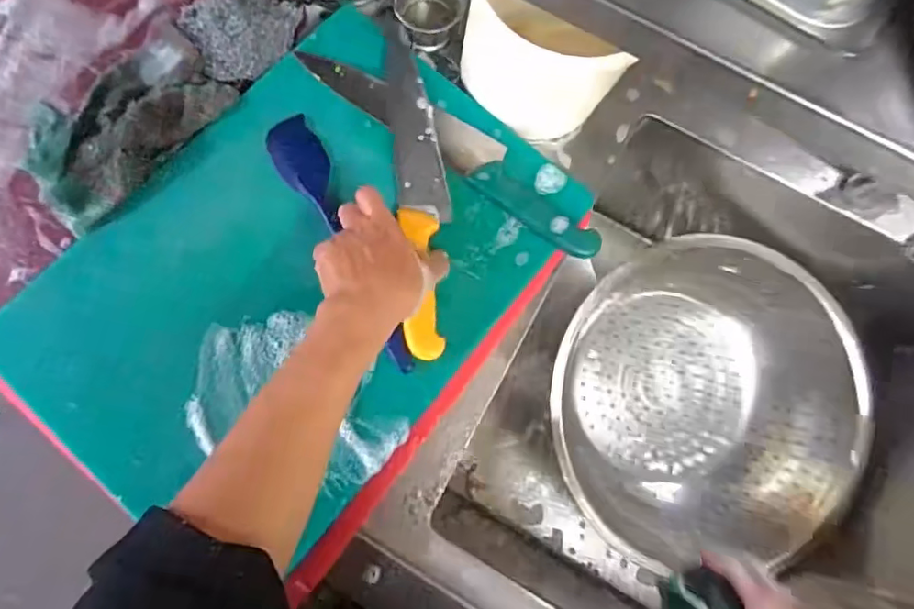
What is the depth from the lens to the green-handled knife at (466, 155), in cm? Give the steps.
Edge pixels: (305, 52), (594, 255)
Real size across the view ≈ 36.3 cm
Size in the image = sqrt((594 - 305)^2 + (255 - 52)^2) = 353 px
Focal length ≈ 560 px
Distance = focal length * real size / size in the image = 560 * 36.3 / 353 = 57.6 cm
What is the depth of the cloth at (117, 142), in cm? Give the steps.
Edge pixels: (39, 190), (198, 51)
Real size across the view ≈ 21.2 cm
Size in the image = sqrt((198 - 39)^2 + (190 - 51)^2) = 211 px
Distance = focal length * real size / size in the image = 560 * 21.2 / 211 = 56.3 cm
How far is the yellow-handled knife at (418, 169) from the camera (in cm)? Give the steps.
Edge pixels: (405, 29), (429, 362)
Real size across the view ≈ 33.0 cm
Size in the image = sqrt((429 - 405)^2 + (362 - 29)^2) = 334 px
Distance = focal length * real size / size in the image = 560 * 33.0 / 334 = 55.3 cm
